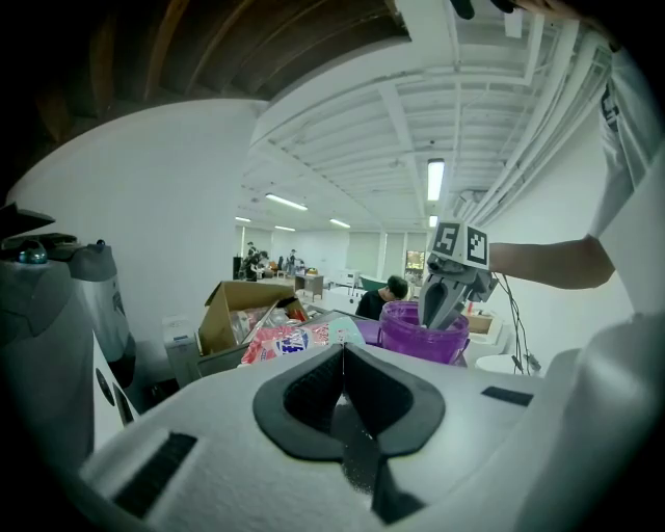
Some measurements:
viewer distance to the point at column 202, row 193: 843 mm
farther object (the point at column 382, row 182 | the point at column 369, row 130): the point at column 382, row 182
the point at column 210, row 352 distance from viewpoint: 628 mm
